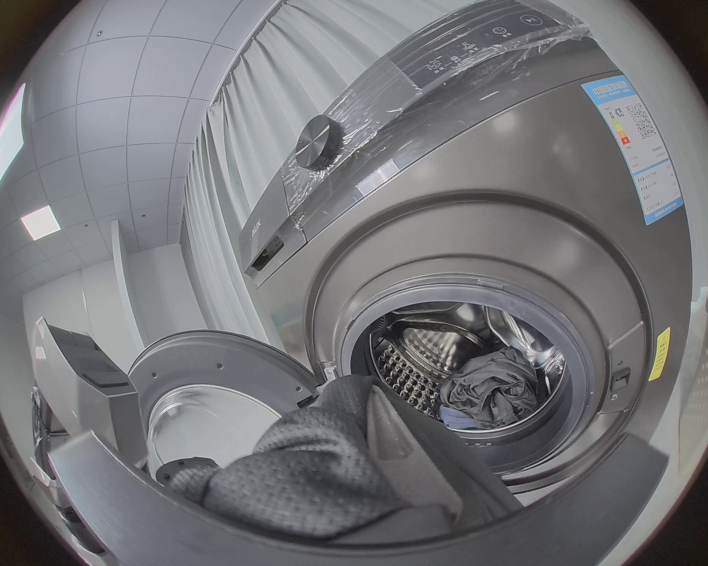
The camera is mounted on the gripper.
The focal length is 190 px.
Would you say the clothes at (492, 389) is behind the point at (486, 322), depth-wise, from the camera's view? Nope
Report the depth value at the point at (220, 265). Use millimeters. 1550 millimeters
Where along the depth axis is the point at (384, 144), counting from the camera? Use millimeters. 145 millimeters
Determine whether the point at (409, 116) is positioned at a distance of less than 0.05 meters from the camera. Nope
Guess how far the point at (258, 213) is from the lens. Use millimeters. 303 millimeters
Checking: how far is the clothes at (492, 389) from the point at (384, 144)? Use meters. 0.406 meters
